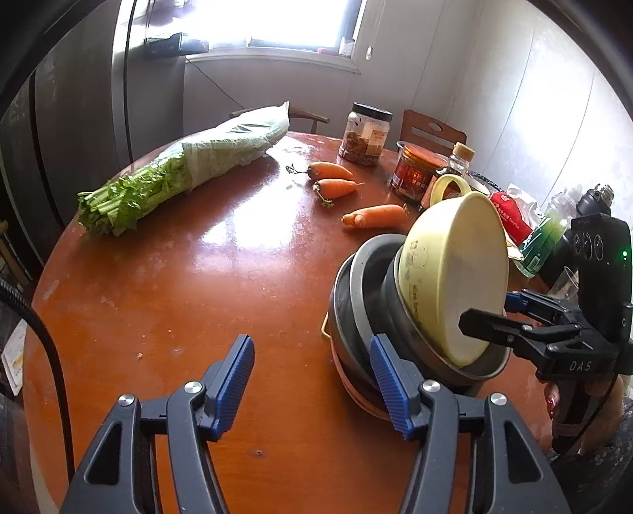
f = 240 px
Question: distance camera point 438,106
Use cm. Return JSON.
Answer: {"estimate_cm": 107.0}

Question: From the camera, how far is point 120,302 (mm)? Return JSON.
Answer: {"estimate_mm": 180}

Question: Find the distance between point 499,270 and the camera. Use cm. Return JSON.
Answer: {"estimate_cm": 15.1}

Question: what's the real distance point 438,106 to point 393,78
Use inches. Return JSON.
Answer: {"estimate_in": 13.7}

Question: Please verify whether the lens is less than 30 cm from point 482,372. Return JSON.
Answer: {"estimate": true}

